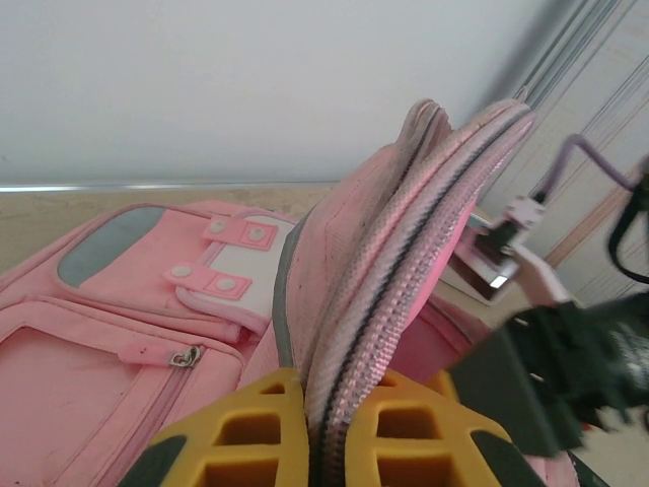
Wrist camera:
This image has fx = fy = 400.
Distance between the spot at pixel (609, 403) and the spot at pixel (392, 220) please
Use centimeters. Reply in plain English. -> 17.1 centimeters or so.
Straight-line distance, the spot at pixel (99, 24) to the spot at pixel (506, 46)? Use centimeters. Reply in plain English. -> Close to 67.5 centimeters.
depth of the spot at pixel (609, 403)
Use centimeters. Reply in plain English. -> Somewhere near 17.4 centimeters.
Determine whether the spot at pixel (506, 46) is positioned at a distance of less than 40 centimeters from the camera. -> No.
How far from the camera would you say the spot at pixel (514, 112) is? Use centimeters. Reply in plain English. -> That's 7.8 centimeters.
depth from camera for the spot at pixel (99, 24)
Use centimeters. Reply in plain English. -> 38.5 centimeters.
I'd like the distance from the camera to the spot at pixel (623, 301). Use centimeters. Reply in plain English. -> 22.0 centimeters from the camera.
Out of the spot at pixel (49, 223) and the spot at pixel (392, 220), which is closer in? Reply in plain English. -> the spot at pixel (392, 220)
